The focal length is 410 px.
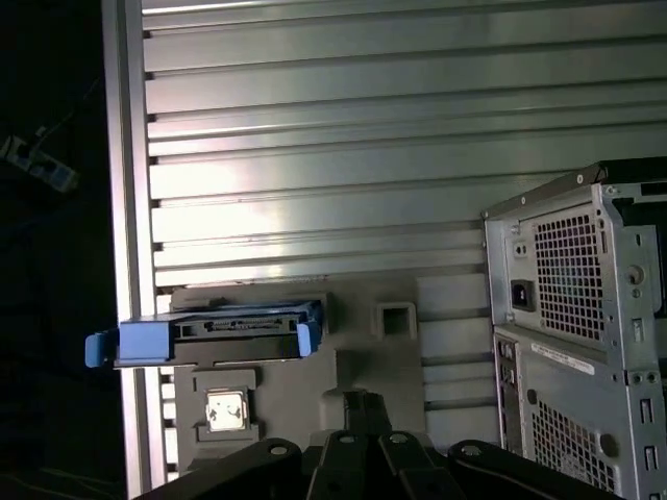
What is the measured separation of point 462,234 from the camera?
370 mm

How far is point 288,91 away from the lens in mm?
377

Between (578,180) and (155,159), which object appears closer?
(578,180)

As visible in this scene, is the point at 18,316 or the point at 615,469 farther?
the point at 18,316

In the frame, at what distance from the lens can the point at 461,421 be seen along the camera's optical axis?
0.364 metres

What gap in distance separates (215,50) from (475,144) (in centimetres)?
25.5

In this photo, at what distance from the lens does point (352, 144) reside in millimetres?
374

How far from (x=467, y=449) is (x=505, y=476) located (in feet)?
0.043

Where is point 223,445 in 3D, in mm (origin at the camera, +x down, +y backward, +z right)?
(161, -348, -93)

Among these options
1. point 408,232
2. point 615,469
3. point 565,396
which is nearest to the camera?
point 615,469

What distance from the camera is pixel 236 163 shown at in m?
0.375

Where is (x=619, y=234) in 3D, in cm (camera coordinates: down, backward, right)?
(-1.0, -19.7, 13.8)

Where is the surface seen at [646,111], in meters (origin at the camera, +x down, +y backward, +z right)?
(-0.132, -0.373, 0.287)

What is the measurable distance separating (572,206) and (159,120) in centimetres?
34.4

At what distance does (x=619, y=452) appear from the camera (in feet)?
0.663

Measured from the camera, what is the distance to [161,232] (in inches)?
14.68

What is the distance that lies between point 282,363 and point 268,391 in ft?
0.090

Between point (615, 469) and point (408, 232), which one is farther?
point (408, 232)

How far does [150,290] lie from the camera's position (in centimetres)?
37.1

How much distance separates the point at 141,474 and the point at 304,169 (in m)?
0.311

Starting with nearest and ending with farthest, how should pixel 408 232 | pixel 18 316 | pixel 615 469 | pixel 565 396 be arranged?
pixel 615 469
pixel 565 396
pixel 408 232
pixel 18 316

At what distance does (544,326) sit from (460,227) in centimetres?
11.4

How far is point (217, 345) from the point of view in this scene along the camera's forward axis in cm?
21.4
